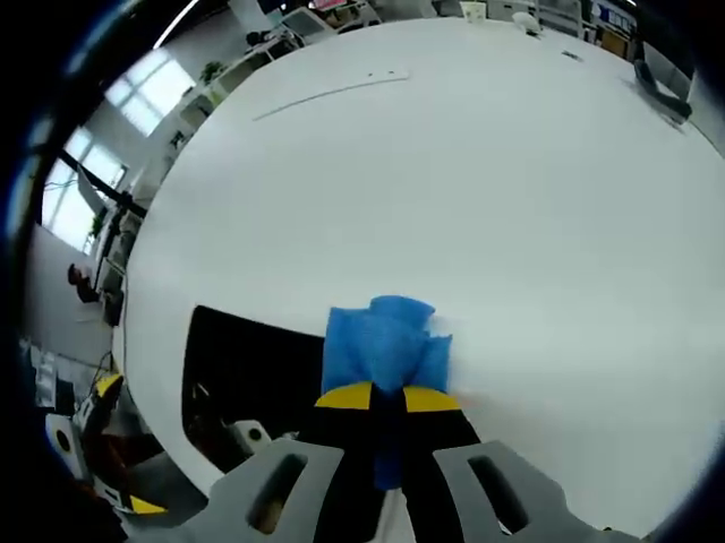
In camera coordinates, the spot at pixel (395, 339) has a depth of 4.3 in.
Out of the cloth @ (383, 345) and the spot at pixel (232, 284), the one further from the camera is the spot at pixel (232, 284).
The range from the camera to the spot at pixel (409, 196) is 6.9 in.
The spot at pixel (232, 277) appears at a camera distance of 8.0 in.
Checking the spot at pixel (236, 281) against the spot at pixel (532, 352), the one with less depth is the spot at pixel (532, 352).
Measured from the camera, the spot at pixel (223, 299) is 7.8 in away.
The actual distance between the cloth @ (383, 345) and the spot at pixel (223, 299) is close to 7.0 in.
